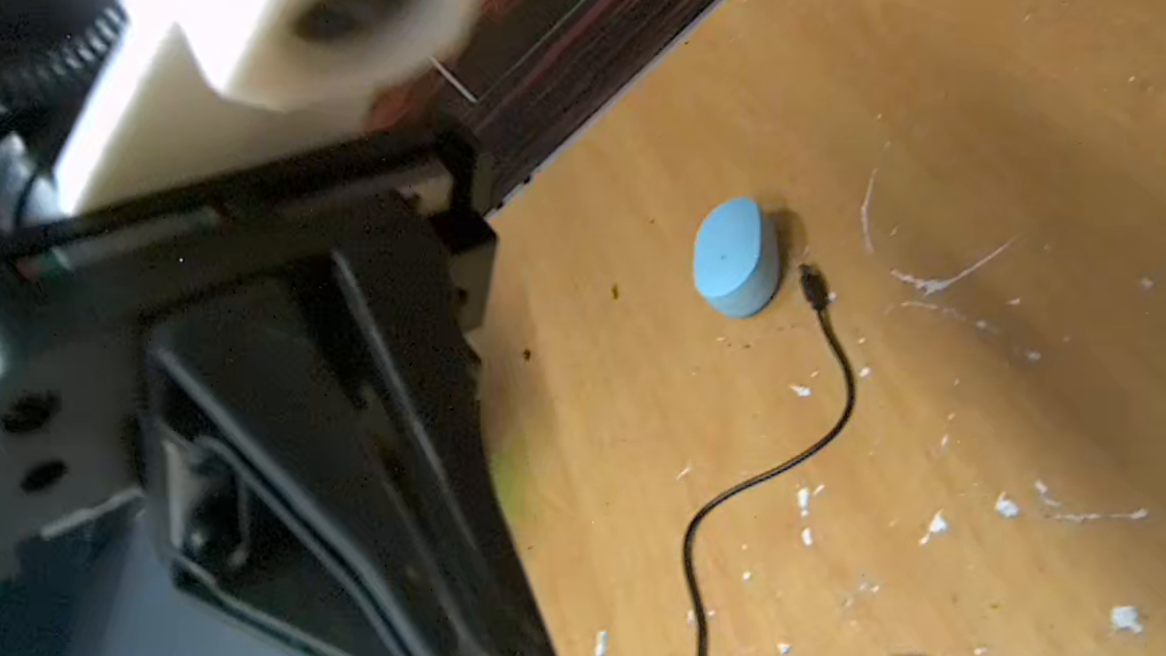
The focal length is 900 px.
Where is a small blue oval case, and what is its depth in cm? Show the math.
Pixel: (739, 243)
Edge pixels: (737, 198), (737, 317)
Size in the image = 317 − 198 = 119 px
Real size ≈ 5.9 cm
Depth = focal length × real size ÷ size in the image = 900 × 5.9 ÷ 119 = 44.6 cm
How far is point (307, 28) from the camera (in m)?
0.110
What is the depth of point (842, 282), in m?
0.424
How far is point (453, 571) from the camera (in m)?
0.134
